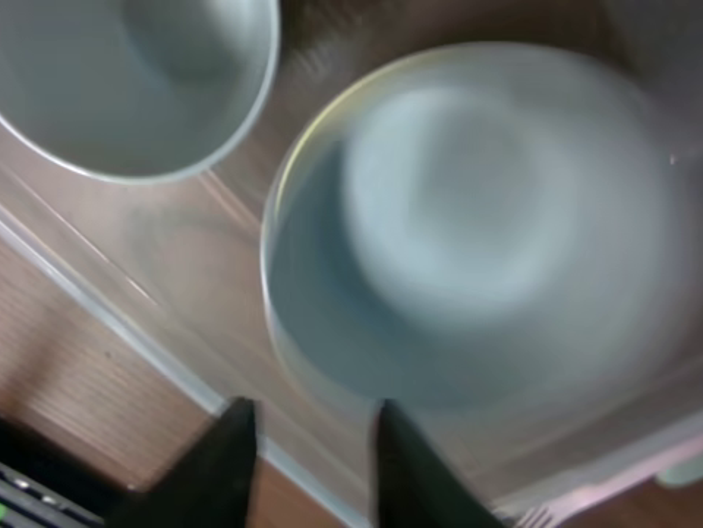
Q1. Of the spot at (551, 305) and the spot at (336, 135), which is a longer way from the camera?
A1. The spot at (551, 305).

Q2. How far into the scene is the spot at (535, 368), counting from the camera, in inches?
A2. 9.9 inches.

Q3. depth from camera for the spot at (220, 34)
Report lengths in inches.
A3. 7.1 inches.

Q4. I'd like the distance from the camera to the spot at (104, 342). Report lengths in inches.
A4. 9.5 inches.

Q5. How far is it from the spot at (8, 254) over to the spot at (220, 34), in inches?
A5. 5.9 inches.

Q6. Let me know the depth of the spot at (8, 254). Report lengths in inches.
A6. 8.6 inches.

